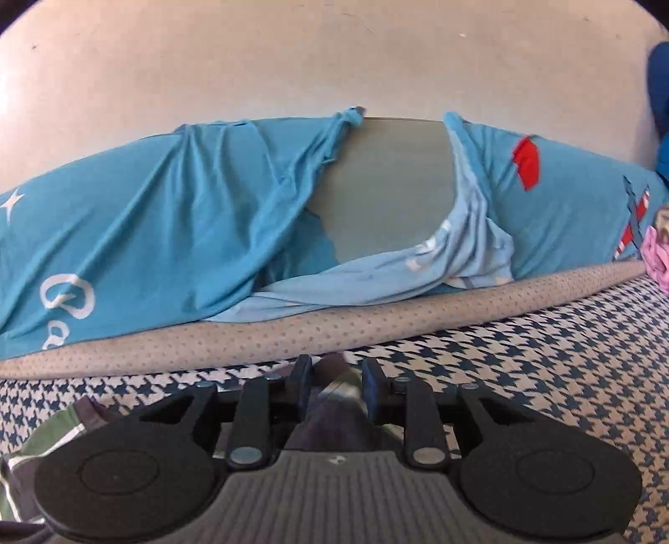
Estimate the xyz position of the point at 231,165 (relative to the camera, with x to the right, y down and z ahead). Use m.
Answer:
(-0.081, -0.096, 0.217)

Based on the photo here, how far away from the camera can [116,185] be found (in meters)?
0.201

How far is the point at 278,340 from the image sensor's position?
8.99 inches

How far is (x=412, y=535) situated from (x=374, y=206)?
0.781 feet

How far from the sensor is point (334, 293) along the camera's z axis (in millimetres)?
241

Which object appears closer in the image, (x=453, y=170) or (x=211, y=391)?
(x=211, y=391)

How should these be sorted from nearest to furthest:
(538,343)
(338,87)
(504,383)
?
(504,383) → (538,343) → (338,87)

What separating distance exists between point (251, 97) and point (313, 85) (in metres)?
0.063

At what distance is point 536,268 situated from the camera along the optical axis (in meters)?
0.297

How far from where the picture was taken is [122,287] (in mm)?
221

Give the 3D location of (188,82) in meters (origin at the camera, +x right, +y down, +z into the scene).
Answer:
(-0.149, -0.208, 0.235)

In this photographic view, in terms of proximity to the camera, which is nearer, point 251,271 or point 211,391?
point 211,391

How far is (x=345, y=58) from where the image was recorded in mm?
256

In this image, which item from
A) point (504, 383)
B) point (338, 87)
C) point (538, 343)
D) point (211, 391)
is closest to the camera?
point (211, 391)

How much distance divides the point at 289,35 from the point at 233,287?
0.255 m

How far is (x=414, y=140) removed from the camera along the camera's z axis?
245 millimetres

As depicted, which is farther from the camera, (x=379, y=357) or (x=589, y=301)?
(x=589, y=301)

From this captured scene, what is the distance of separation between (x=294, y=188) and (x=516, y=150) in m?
0.232

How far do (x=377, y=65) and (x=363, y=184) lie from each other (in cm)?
15.5

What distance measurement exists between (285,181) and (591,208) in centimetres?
38.6

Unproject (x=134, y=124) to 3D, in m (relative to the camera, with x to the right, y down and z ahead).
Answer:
(-0.211, -0.173, 0.239)

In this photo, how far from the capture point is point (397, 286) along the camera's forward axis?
9.69 inches

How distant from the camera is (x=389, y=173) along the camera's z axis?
24.4 cm
